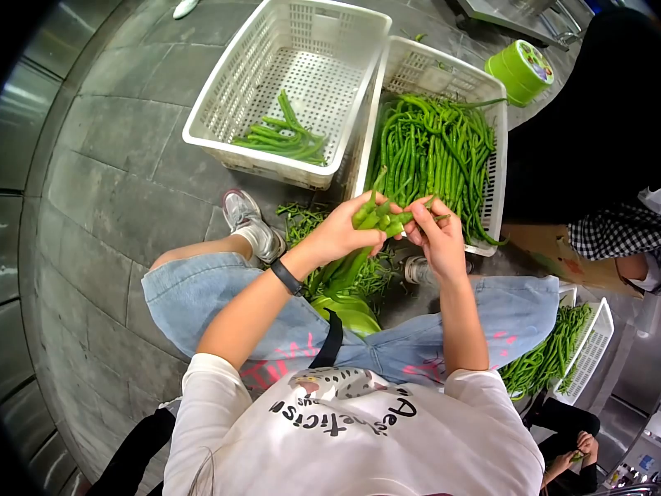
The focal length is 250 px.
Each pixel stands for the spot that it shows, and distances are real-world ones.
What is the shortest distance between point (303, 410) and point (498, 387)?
0.288 metres

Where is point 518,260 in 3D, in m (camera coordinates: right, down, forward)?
(0.778, 0.048, 0.840)

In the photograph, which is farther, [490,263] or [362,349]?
[490,263]

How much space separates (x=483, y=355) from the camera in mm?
334

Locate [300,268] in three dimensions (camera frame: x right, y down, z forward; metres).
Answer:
(-0.038, 0.026, 0.316)

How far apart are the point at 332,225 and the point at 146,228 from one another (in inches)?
32.37

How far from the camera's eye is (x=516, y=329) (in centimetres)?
36.9

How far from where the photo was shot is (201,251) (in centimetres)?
39.3

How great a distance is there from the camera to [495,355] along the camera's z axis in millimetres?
385

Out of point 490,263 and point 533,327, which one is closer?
point 533,327

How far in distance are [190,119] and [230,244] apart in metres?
0.313

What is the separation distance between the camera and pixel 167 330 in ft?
1.041

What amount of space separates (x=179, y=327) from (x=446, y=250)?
38.3cm

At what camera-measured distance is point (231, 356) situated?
0.306 m

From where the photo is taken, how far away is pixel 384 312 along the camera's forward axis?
82.7 centimetres

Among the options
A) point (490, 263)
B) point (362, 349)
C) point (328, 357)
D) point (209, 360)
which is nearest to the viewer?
point (209, 360)

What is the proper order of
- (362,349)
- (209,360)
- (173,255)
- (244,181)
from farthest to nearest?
(244,181), (362,349), (173,255), (209,360)

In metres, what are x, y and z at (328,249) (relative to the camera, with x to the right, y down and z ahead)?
(-0.003, 0.002, 0.304)

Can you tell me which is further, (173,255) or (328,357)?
(328,357)

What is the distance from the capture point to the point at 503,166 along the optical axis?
52.3 cm

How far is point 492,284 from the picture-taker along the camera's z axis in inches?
18.92

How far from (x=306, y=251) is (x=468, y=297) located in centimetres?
23.2

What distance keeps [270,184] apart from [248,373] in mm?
566
